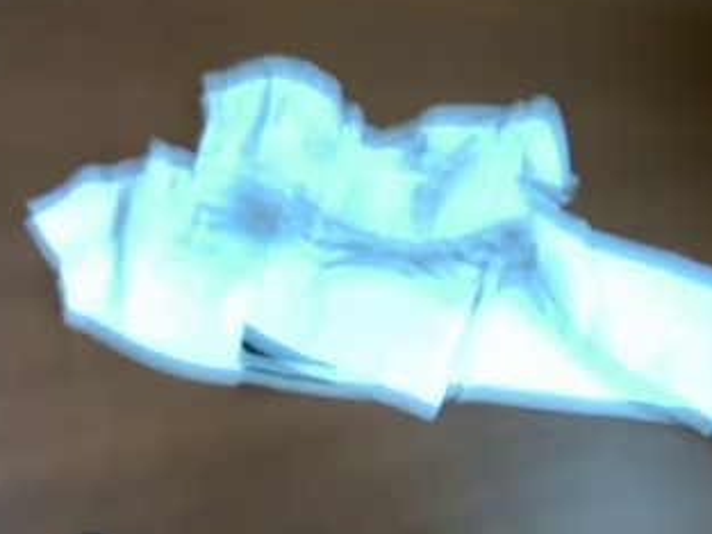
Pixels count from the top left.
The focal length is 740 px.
the camera and the surface at x=139, y=403 more than 0.16 m apart?
A) Yes
B) No
Answer:
A
How much farther than the surface at x=704, y=503 is the surface at x=651, y=142 from the camera?
A) 0.17 m
B) 0.09 m
Answer:
A
does the surface at x=299, y=162 exceed 0.8 m in distance from the camera
A) No
B) Yes
Answer:
A
What's the depth of the surface at x=563, y=455 in this frame?
A) 0.45 m
B) 0.29 m
C) 0.19 m
Answer:
A
Taking depth into account, what's the distance between the surface at x=119, y=371 and the surface at x=194, y=346 in m?
Answer:
0.04 m
Estimate how far the surface at x=563, y=455 lies from the surface at x=651, y=142 in the physical scene.
A) 0.17 m
B) 0.32 m
C) 1.19 m
D) 0.62 m
Answer:
B
